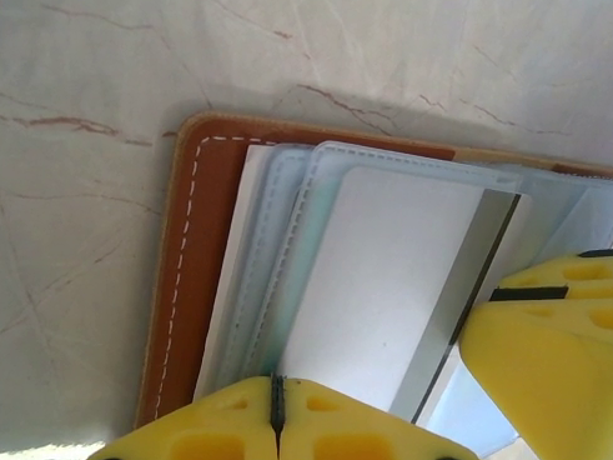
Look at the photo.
How far is the pale credit card seen at x=376, y=281 to the point at x=609, y=145? (Unit: cm)
~9.6 cm
Tell me which of the pale credit card seen at x=376, y=281 and the point at x=558, y=228 sits nearer to the lens.
the pale credit card seen at x=376, y=281
camera to the point at x=19, y=445 distance pls
(Unit: cm)
~7.9 cm
Tell me the distance between the point at x=332, y=196 and the point at x=130, y=65. (Unit: cm)
~4.0 cm
